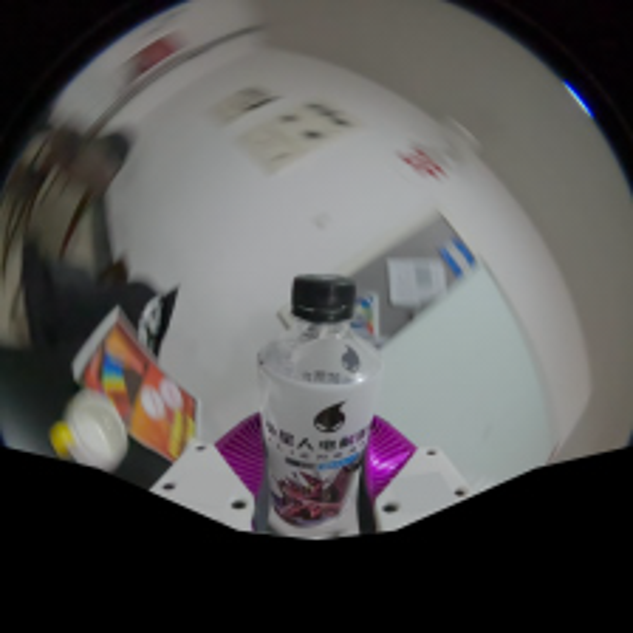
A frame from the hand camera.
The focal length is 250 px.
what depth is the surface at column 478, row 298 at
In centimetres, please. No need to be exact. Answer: 77 cm
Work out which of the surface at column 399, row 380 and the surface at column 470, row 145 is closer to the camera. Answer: the surface at column 399, row 380
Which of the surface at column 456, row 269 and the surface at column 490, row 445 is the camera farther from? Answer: the surface at column 456, row 269
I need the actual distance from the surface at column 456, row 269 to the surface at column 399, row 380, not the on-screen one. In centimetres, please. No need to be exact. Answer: 74 cm
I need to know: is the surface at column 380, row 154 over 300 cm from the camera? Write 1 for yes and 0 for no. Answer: 0
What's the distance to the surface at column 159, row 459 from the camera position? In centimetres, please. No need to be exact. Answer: 30 cm
